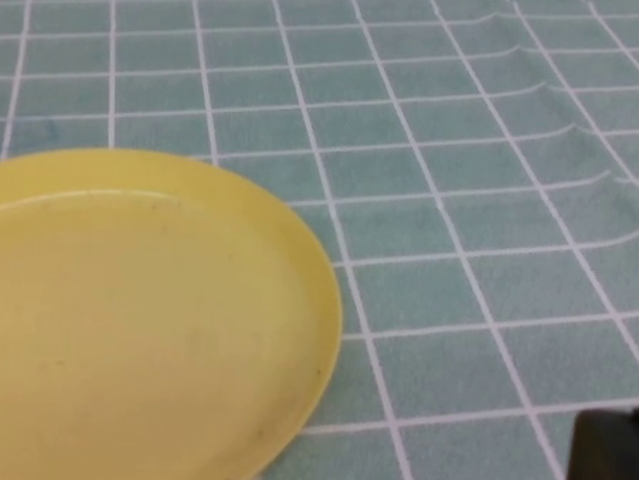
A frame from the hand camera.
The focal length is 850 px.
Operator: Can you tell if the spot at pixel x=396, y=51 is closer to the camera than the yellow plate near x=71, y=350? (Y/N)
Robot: N.
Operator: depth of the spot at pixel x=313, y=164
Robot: The depth is 37.8 cm.
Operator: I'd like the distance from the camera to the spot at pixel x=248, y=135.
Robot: Depth: 39.1 cm.
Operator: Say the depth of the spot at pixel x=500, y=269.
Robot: 33.7 cm.
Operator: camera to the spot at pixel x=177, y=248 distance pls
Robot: Roughly 33.3 cm from the viewpoint.
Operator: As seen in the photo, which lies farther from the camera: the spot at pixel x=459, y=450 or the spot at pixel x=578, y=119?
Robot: I'd go with the spot at pixel x=578, y=119.
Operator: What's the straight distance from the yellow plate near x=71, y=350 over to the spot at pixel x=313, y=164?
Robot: It comes to 13.9 cm.
